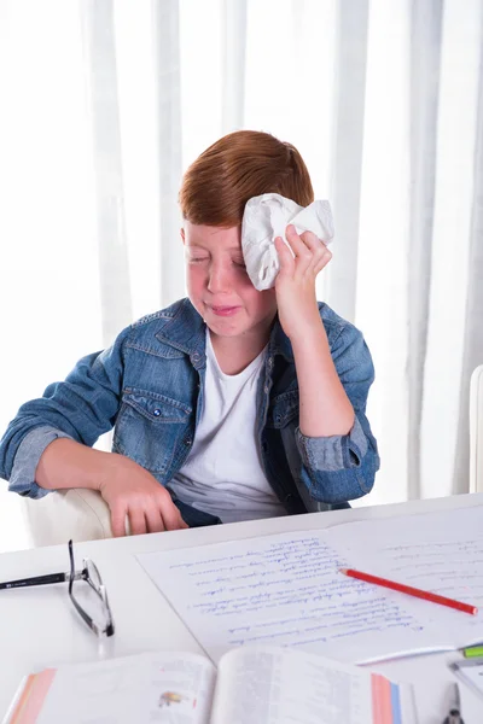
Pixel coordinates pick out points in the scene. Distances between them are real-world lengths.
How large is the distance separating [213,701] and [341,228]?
1703 mm

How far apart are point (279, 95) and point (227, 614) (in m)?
1.59

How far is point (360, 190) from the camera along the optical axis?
84.5 inches

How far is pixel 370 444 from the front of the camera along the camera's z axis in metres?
1.17

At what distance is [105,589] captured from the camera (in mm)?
753

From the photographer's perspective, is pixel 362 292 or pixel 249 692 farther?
pixel 362 292

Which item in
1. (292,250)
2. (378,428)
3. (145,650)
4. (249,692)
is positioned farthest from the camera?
(378,428)

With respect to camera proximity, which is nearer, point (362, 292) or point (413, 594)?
point (413, 594)

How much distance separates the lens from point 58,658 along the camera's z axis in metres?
0.65

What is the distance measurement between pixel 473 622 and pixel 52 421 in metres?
0.72

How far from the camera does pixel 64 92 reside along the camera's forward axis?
187 centimetres

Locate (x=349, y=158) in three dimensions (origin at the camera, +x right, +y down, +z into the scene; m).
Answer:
(0.28, -0.52, 2.12)

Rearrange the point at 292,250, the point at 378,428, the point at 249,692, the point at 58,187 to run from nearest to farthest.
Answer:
the point at 249,692, the point at 292,250, the point at 58,187, the point at 378,428

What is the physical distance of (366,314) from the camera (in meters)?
2.24

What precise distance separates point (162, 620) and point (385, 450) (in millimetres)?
1654

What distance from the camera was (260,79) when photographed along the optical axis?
2020 millimetres

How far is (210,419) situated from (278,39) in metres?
1.12

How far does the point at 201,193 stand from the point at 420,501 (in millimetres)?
510

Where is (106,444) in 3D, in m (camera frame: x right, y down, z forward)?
(-0.32, 0.20, 1.99)

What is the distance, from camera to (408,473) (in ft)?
7.59

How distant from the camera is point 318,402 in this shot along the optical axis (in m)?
1.11

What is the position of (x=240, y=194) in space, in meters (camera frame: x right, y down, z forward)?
(0.00, -0.23, 1.14)

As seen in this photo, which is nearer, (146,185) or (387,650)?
(387,650)
